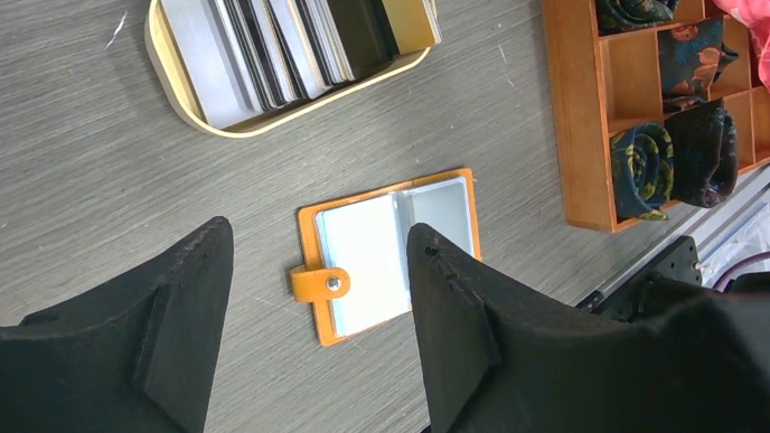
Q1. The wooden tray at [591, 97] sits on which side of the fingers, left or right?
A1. I'm going with right.

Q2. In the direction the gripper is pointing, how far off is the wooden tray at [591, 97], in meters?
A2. 0.232 m more.

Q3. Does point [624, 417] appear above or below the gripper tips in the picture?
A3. In the picture, point [624, 417] is below the gripper tips.

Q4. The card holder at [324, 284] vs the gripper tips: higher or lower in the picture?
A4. The card holder at [324, 284] is lower in the picture.

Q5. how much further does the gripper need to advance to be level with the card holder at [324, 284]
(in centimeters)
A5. About 6.9 cm along the axis.

